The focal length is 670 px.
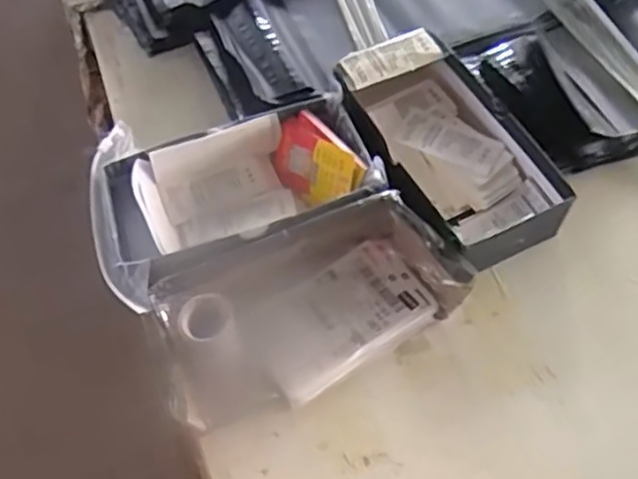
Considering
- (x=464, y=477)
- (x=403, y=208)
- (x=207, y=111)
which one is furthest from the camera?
(x=207, y=111)

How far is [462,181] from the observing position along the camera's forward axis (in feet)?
1.894

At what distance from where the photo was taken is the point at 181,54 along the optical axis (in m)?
0.725

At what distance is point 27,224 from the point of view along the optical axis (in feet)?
6.674

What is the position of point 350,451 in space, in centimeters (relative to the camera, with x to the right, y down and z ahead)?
(2.3, 15.3, 48.8)

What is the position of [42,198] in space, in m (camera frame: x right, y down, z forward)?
(-0.823, -0.122, 1.984)

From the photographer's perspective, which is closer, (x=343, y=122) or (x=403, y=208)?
(x=403, y=208)

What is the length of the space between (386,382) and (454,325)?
0.233 feet

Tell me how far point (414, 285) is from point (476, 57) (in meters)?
0.258

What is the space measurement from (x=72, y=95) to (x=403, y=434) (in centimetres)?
162.0

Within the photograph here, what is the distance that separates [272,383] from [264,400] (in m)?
0.014

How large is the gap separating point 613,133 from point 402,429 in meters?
0.318

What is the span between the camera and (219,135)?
1.916 feet

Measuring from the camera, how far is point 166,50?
2.380 ft

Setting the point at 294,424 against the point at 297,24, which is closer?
the point at 294,424

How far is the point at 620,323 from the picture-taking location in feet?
1.744

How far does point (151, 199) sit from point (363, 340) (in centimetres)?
22.3

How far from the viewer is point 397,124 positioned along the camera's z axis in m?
0.604

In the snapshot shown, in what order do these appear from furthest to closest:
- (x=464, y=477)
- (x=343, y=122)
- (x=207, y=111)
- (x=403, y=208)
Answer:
(x=207, y=111) → (x=343, y=122) → (x=403, y=208) → (x=464, y=477)

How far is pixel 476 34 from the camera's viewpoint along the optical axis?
684 millimetres

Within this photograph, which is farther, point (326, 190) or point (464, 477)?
point (326, 190)

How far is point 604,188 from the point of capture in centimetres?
58.9

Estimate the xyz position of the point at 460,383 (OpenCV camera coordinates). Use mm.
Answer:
(107, 110, 513)
